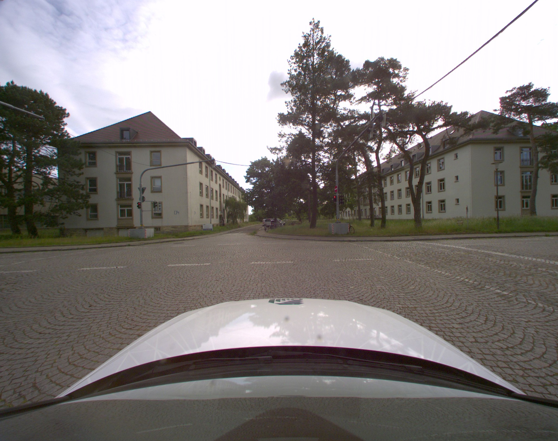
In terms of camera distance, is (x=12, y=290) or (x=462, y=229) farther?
(x=462, y=229)

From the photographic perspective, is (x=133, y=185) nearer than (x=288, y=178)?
No

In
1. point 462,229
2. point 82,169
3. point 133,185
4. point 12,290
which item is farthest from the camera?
point 133,185

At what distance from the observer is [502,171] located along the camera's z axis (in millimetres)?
30055

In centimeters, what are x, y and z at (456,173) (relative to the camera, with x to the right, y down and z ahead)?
(2691, -707, 3243)

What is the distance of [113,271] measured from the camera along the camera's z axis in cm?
675

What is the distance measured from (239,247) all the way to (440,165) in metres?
39.3

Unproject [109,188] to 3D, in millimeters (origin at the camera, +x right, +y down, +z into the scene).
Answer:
(-23130, -4056, 27776)

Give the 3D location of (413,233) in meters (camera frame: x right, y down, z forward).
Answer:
(10.13, 1.07, 16.20)

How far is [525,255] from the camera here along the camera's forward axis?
25.4ft

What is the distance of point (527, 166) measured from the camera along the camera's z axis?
30.1 m

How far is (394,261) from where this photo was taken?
23.5 ft

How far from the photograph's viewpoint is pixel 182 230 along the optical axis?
92.2 ft

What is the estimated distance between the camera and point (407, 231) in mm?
16553

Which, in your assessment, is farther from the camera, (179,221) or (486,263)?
(179,221)

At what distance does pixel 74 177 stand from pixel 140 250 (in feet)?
84.8

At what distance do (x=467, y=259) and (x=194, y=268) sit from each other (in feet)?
30.8

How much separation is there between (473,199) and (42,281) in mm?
41765

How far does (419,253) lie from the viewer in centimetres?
861

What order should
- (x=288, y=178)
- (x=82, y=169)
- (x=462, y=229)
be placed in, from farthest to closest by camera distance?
(x=82, y=169), (x=288, y=178), (x=462, y=229)

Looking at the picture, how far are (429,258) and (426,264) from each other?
129 centimetres

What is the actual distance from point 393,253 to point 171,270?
8523 mm

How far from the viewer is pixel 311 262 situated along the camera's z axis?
733 centimetres
